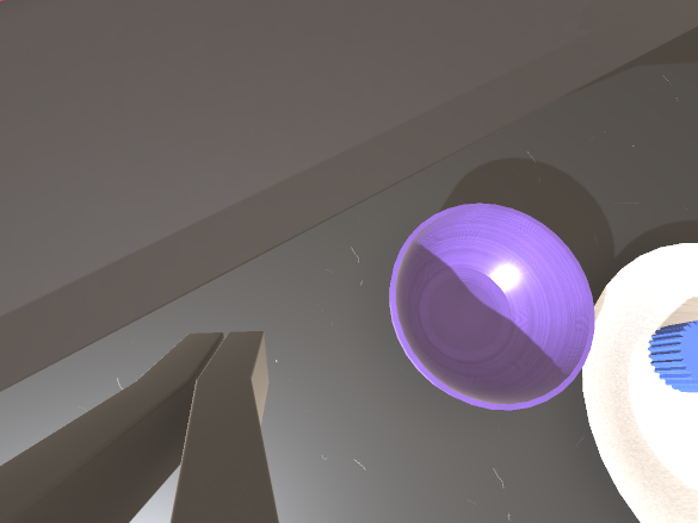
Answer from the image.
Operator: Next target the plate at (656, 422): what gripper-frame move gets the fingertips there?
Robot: Should be 0.231 m right, 0.116 m down and 0.114 m forward.
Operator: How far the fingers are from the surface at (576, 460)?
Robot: It measures 0.243 m.
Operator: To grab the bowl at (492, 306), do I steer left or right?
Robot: It's right for the bowl at (492, 306).
